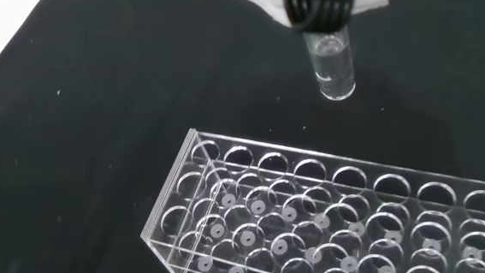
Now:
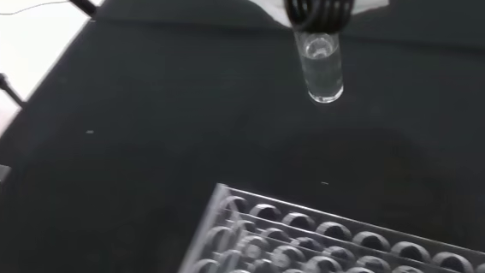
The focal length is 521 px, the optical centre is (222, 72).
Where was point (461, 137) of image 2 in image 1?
[447, 71]
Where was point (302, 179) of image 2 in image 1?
[280, 124]
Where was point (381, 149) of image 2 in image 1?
[363, 89]
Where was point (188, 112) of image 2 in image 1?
[160, 65]
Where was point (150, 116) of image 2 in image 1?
[120, 72]
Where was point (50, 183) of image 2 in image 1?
[17, 145]
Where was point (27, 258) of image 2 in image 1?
out of view
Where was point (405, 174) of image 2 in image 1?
[388, 112]
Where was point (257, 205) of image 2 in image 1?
[230, 149]
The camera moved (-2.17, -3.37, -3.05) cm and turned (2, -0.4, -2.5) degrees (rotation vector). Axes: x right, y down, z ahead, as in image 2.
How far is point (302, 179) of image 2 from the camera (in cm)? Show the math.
In image 1: (280, 124)
Lens distortion: small
With the camera's turn undone = (280, 124) rotated by (-2, 0.4, 2.5) degrees = (281, 145)
Parallax in y = 145 - 179 = -34 px
Pixels from centre = 145 - 72 = 73 px
Depth = (focal length * move down - pixels from centre * move ahead) / parallax = (521 * (-3.37) - 73 * (-3.05)) / (-34) = (-1755.77 - (-222.65)) / (-34) = -1533.12 / (-34) = 45.1 cm
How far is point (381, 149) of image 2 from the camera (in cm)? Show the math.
In image 1: (363, 89)
Lens distortion: small
With the camera's turn undone = (363, 89) rotated by (-2, 0.4, 2.5) degrees = (366, 114)
Parallax in y = 114 - 149 = -35 px
Pixels from centre = 114 - 72 = 42 px
Depth = (focal length * move down - pixels from centre * move ahead) / parallax = (521 * (-3.37) - 42 * (-3.05)) / (-35) = (-1755.77 - (-128.1)) / (-35) = -1627.67 / (-35) = 46.5 cm
